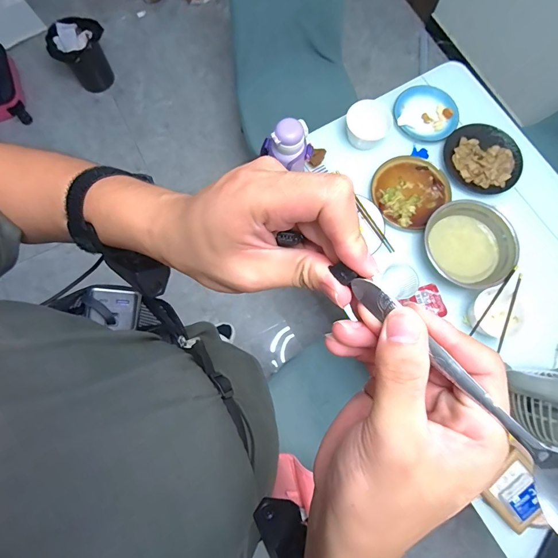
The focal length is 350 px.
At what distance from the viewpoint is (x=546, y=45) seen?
1694mm

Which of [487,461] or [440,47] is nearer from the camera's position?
[487,461]

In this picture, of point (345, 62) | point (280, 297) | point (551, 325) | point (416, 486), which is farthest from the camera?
point (345, 62)

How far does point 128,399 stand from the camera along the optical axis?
248 mm

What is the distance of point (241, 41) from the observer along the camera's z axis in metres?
1.319

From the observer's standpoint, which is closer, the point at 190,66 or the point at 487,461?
the point at 487,461

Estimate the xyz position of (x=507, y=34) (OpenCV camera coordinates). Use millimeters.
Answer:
(1156, -1240, 1765)

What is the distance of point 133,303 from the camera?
14.87 inches

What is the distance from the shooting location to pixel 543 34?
1.689m

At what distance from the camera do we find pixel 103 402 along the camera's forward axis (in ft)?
0.745

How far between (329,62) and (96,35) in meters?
1.117

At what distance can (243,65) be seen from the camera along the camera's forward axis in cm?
139.9

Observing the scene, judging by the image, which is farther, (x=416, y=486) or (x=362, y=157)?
(x=362, y=157)

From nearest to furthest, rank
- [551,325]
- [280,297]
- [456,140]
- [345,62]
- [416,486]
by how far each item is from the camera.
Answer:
[416,486], [551,325], [456,140], [280,297], [345,62]

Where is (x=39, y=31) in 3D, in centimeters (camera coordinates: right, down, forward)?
(-127.4, -131.7, 185.6)

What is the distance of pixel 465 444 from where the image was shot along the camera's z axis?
16.8 centimetres

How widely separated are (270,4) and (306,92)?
14.26 inches

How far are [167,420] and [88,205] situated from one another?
17.5 cm

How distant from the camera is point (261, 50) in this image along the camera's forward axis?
1.356 metres

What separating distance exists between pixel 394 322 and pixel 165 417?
0.639ft

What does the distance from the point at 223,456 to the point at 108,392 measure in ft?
0.395

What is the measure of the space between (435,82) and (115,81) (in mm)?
1576

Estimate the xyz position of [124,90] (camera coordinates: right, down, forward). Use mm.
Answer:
(-808, -986, 1827)
